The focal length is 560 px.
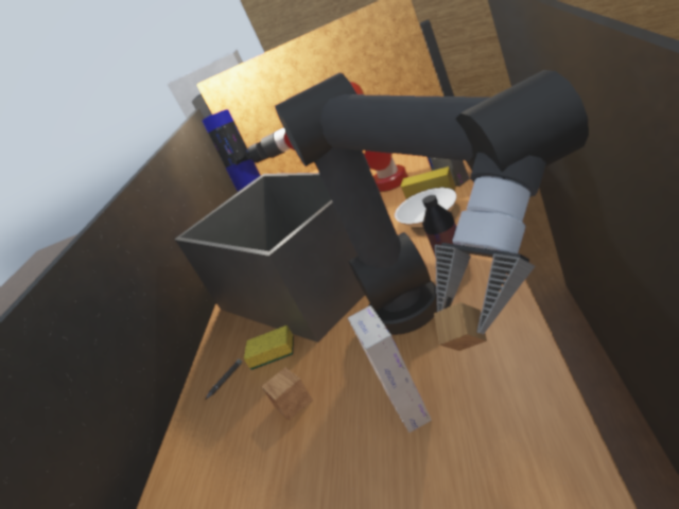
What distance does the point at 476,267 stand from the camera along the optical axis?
1111 millimetres

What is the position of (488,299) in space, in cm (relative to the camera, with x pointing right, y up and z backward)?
(17.2, -5.2, -64.0)

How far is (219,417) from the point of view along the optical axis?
1.051m

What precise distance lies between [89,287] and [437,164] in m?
0.886

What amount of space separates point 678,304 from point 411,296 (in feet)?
1.549

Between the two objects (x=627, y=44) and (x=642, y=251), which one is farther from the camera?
(x=642, y=251)

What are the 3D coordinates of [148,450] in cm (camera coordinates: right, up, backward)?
(-37.7, -38.5, -109.4)

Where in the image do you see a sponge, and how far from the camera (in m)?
[268,348], 1.114 m

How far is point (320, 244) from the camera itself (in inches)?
43.36

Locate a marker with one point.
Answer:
(224, 379)

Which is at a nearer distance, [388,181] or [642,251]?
[642,251]

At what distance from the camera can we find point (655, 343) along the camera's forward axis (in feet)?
4.042

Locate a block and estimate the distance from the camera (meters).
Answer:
(458, 327), 0.640 meters

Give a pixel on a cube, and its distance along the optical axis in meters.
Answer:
[286,392], 0.948 meters

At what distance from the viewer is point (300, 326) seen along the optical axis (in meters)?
1.128

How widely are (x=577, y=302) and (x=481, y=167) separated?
1.667 meters

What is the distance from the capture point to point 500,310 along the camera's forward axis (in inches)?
25.02

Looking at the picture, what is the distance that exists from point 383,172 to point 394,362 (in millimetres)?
910

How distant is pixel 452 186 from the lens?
1416 mm

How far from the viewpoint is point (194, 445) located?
101.0 centimetres

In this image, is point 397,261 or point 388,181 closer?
point 397,261
